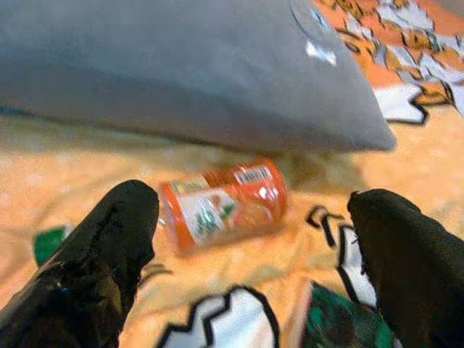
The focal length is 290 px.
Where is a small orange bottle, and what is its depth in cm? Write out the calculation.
Pixel: (223, 204)
Edges: (215, 171), (229, 232)
Apparent size = sqrt((229 - 215)**2 + (232 - 171)**2) = 63 px
Actual size ~ 5.1 cm
Distance from the camera = focal length * actual size / apparent size = 290 * 5.1 / 63 = 23.5 cm
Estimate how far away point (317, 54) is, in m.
0.233
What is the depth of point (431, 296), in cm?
6.4
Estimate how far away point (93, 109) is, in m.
0.207
